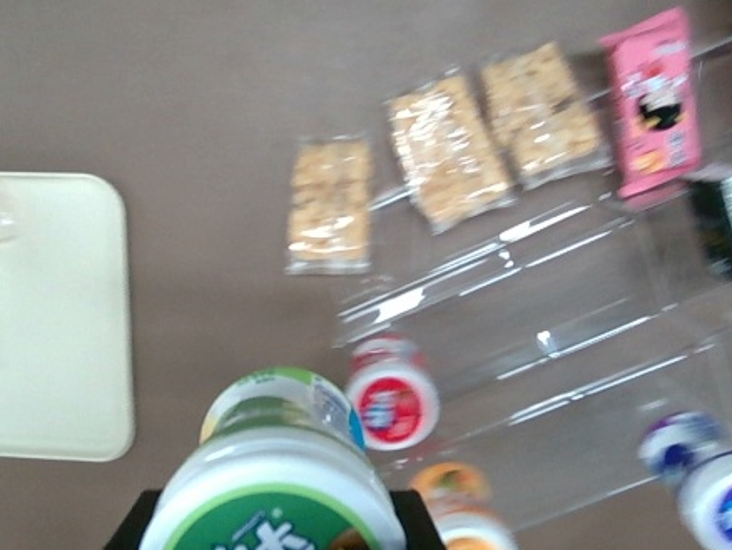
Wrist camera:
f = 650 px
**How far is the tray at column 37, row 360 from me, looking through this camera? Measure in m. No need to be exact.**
0.58 m

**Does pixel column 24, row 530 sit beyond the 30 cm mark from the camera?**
yes

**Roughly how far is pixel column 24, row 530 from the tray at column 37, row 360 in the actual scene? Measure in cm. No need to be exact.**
18 cm

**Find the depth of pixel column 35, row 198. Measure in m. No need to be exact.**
0.55 m

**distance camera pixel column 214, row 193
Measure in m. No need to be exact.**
0.55 m

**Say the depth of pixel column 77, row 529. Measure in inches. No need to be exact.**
24 in

